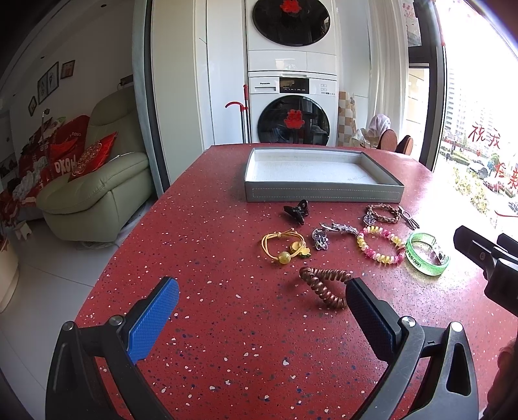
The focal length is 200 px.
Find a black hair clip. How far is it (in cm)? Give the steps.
Location: (299, 212)
Endpoints: (295, 205), (302, 225)
Apparent size = √((302 − 295)² + (225 − 205)²) = 21 px
Real size ≈ 2.9 cm
Distance = focal length × real size / apparent size = 200 × 2.9 / 21 = 27.6 cm
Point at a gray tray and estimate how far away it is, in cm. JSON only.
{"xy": [277, 174], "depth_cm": 41.3}
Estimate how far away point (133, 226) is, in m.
1.153
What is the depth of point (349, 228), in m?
0.248
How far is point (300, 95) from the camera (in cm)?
110.4
